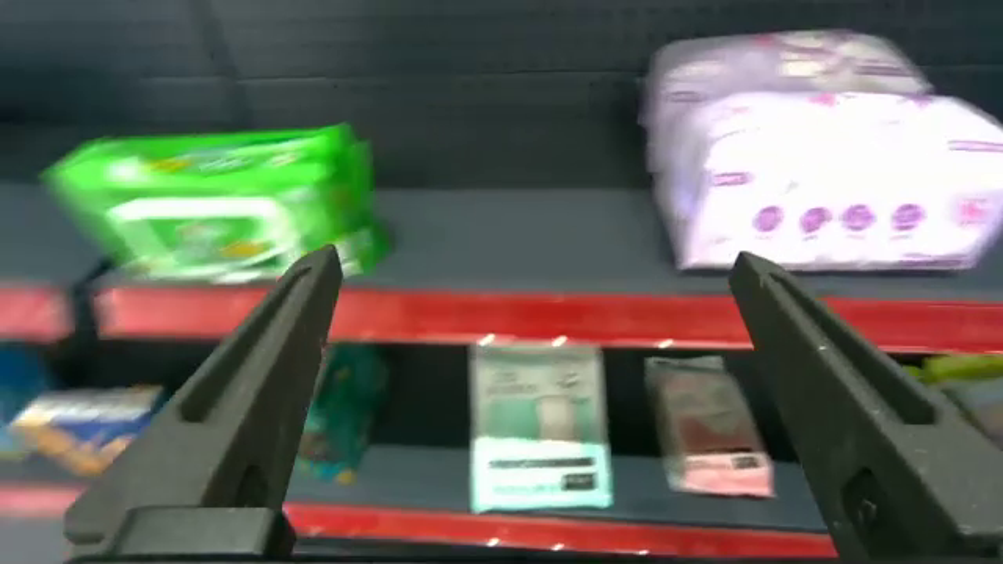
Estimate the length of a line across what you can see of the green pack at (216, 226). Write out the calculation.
True span ≈ 10.8 cm
Edge pixels: (211, 133), (220, 280)
Span in pixels = √((220 - 211)² + (280 - 133)²) = 147 px
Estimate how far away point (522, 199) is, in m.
0.47
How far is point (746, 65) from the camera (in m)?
0.42
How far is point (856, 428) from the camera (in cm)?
8.5
